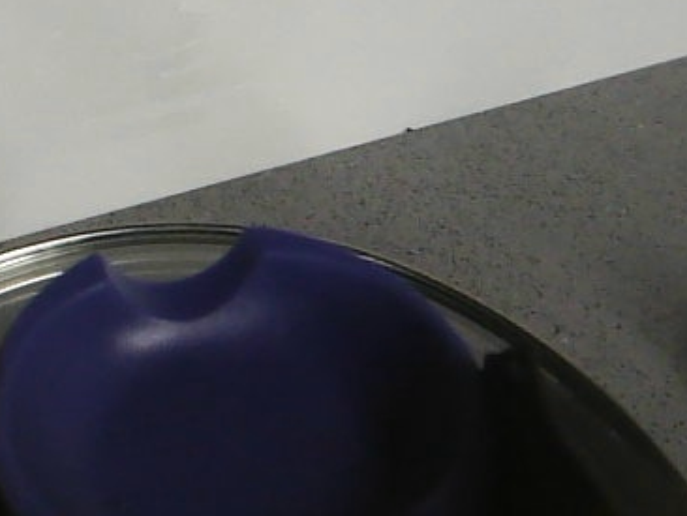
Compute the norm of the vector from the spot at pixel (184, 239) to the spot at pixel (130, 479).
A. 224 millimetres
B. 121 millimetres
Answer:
B
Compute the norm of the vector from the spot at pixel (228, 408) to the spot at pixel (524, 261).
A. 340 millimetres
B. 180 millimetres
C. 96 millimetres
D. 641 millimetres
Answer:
A
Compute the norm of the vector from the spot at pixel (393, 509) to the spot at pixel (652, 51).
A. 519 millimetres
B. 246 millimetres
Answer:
A
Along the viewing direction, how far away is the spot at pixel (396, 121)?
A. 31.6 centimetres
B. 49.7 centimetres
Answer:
B
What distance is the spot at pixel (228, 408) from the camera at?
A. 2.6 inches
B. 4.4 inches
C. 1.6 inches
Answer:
B
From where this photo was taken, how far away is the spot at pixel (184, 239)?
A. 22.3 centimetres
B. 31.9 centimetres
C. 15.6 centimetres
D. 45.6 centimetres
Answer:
A
